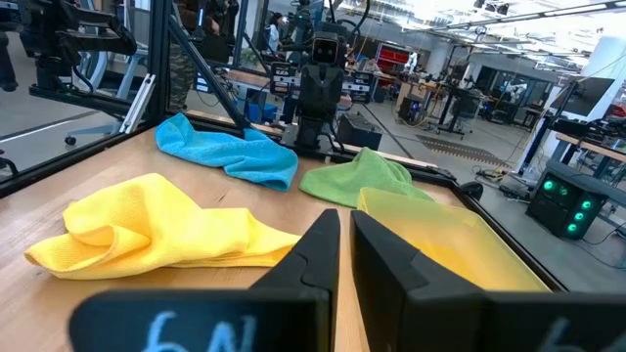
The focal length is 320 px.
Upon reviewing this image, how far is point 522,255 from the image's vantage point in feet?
1.663

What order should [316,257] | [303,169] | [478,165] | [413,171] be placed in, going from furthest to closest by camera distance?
[478,165] → [413,171] → [303,169] → [316,257]

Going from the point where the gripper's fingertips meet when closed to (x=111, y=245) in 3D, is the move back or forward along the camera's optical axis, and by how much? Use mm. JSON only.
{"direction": "forward", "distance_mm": 182}

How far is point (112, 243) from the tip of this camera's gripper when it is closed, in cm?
25.4

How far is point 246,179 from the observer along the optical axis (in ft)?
1.790

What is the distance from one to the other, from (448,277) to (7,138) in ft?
9.979

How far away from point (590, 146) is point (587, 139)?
0.299 metres

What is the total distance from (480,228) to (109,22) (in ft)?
3.235

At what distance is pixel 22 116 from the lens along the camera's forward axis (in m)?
2.559

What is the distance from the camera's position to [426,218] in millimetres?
482

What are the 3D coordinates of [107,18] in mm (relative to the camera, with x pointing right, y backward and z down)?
(-533, -812, -410)

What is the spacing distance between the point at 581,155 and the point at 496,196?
1003mm

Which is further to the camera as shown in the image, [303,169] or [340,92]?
[303,169]

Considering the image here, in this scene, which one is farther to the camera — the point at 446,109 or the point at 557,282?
the point at 446,109

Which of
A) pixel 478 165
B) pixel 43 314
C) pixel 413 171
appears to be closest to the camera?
pixel 43 314

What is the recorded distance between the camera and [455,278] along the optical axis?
0.204ft

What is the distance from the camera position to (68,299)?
264 mm

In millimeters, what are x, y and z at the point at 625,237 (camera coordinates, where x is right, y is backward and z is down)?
(2988, -3002, 583)

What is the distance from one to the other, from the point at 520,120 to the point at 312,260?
6.344m

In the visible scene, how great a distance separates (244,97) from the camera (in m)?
1.893

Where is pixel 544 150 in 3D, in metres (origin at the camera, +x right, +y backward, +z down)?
(3.089, -4.186, -0.348)

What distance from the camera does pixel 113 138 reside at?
586 millimetres

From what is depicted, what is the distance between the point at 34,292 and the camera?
26.3cm

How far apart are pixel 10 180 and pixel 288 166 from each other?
15.84 inches

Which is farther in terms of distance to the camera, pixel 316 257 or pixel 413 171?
pixel 413 171

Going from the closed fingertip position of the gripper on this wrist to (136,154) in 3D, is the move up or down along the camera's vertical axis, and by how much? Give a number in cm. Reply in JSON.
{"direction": "up", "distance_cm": 5.8}

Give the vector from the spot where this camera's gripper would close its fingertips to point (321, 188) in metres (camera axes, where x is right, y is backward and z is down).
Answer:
(0.005, -0.471, 0.003)
